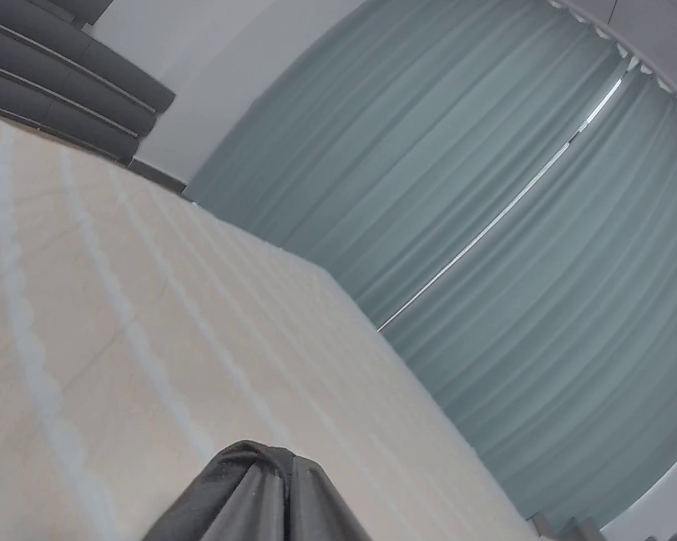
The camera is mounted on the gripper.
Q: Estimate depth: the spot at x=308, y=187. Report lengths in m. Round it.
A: 1.6
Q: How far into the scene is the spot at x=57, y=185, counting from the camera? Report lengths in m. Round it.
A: 0.2
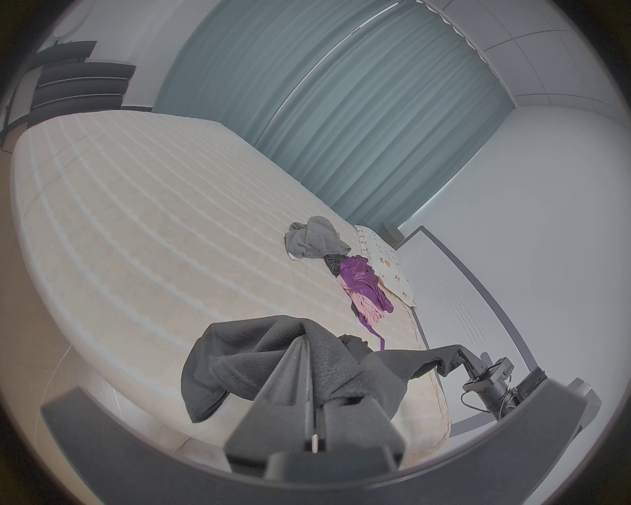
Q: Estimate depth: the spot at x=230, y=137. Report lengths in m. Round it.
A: 1.0
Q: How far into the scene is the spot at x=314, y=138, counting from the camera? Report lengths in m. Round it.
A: 1.4
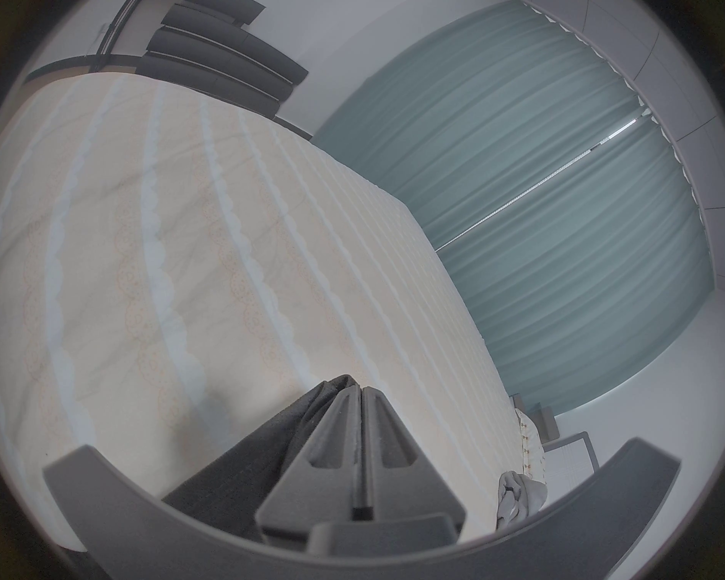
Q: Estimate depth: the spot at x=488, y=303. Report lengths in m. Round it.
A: 1.2
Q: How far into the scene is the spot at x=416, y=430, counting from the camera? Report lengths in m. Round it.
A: 0.2
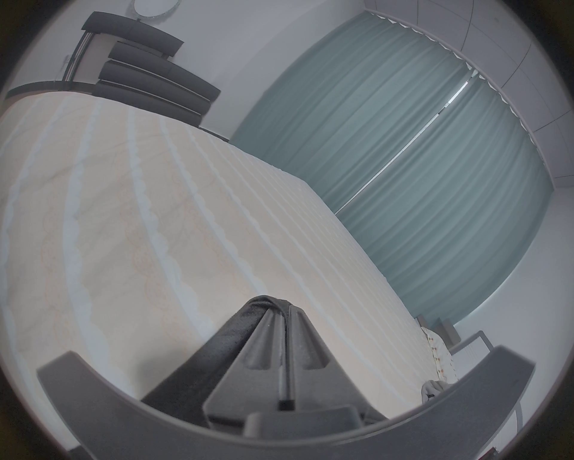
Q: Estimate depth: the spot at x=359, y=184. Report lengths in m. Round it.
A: 1.2
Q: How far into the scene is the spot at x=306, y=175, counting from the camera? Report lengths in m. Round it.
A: 1.4
